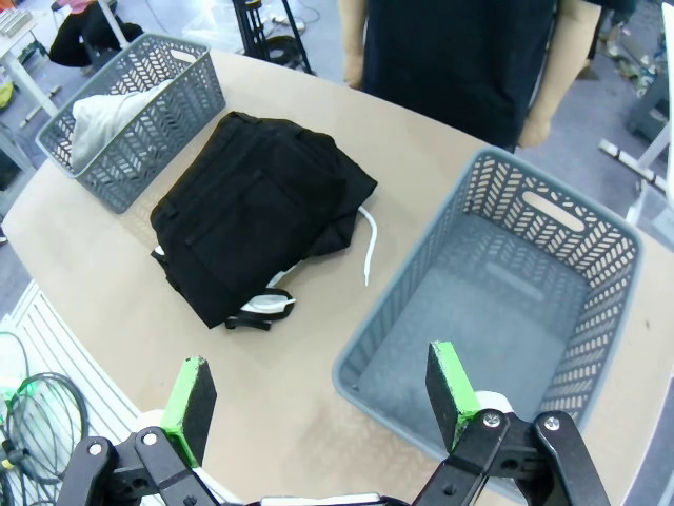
Please tell me the depth of pixel 240,271 as seen from the camera.
16.4 in.
Could you tell me how far apart pixel 56,116 and pixel 523,322 really are?
32.2 in.
What depth would a depth sensor at the camera report for pixel 523,322?
16.7 in.
How far away does pixel 642,125 sit from the point where this was shot?
59.9 in.
Which is at less depth: pixel 354,472 or pixel 56,116?
Pixel 354,472.
